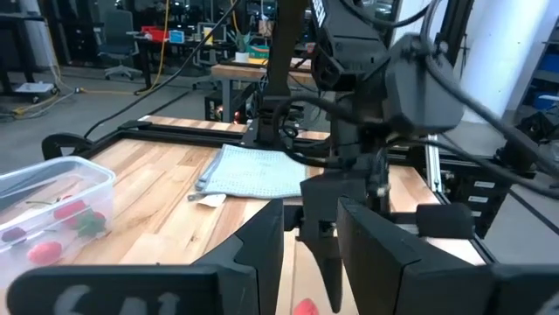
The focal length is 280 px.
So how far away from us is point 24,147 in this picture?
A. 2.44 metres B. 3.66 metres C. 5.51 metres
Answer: A
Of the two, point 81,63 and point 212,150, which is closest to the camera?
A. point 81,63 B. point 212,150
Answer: B
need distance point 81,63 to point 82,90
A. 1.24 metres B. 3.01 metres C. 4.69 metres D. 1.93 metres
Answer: A
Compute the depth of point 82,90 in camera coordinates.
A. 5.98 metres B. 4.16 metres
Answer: B
